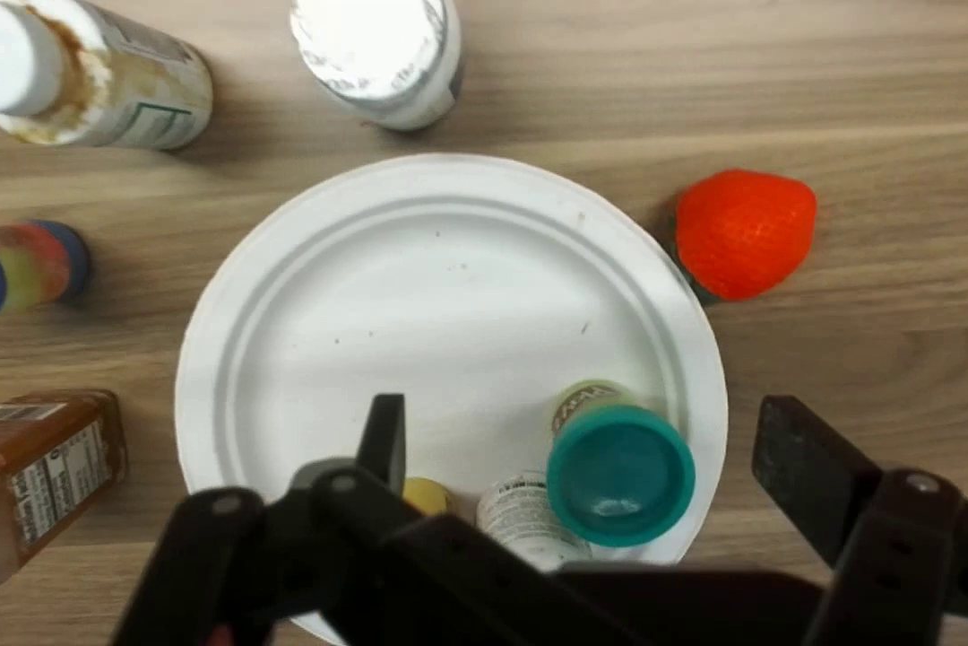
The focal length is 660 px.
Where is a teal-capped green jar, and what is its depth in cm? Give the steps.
Pixel: (621, 465)
Endpoints: (549, 459), (693, 469)
Apparent span = √((693 − 549)² + (469 − 459)²) = 144 px
Actual span ≈ 5.0 cm
Distance from the camera = focal length × actual span / apparent span = 660 × 5.0 / 144 = 22.9 cm
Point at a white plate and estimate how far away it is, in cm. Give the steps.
Pixel: (445, 281)
Endpoints: (199, 301), (724, 386)
Apparent span = √((724 − 199)² + (386 − 301)²) = 532 px
Actual span ≈ 20.5 cm
Distance from the camera = focal length × actual span / apparent span = 660 × 20.5 / 532 = 25.4 cm
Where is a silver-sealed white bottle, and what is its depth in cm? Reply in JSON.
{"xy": [378, 46], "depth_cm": 16.8}
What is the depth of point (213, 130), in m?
0.255
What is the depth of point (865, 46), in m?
0.241
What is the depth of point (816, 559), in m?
0.294
